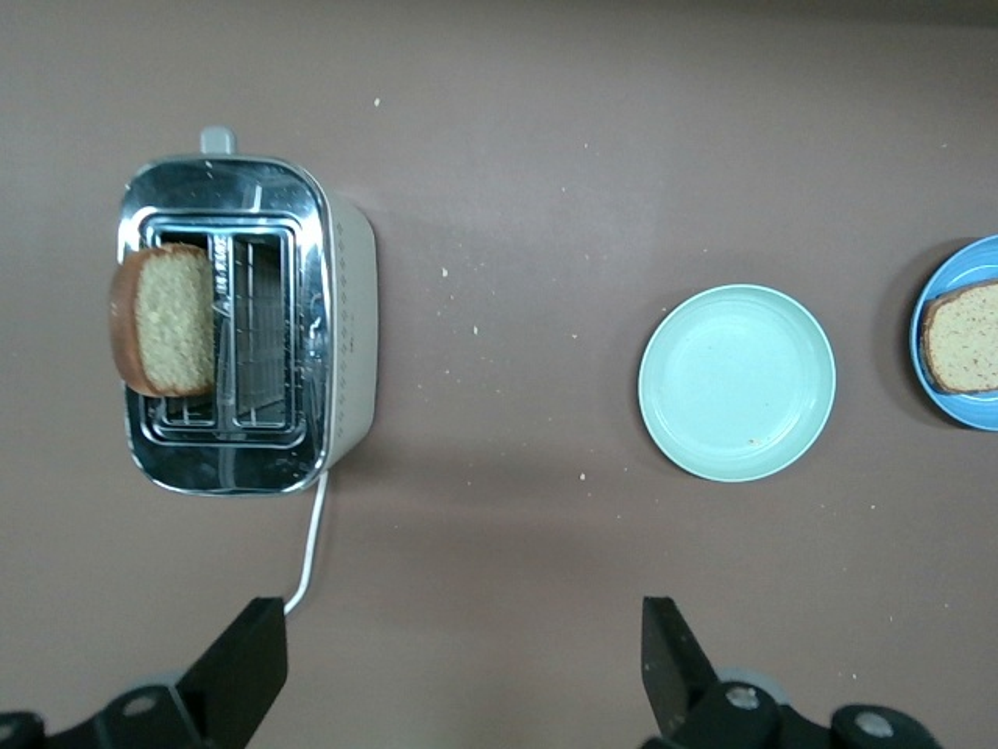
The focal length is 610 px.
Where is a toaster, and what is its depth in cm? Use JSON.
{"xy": [289, 248], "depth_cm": 42.8}
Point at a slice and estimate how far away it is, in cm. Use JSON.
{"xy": [161, 287], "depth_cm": 40.6}
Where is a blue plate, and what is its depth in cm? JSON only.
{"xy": [975, 264], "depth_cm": 60.2}
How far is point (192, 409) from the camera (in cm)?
44.7
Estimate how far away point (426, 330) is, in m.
0.617
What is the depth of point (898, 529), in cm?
64.1
